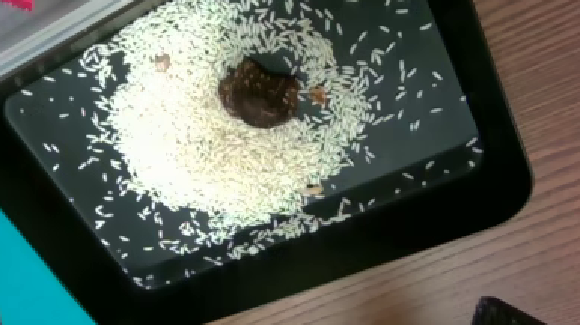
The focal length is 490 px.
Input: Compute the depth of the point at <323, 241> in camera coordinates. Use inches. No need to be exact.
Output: Approx. 13 in.
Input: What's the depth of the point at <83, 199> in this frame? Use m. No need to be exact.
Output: Approx. 0.31 m.
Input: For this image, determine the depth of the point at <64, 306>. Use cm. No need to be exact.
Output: Approx. 36 cm.
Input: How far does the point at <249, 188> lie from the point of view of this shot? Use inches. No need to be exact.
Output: Approx. 12 in.
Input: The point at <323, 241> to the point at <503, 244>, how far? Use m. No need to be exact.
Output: Approx. 0.11 m.
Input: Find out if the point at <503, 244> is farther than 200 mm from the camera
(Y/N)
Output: Y.
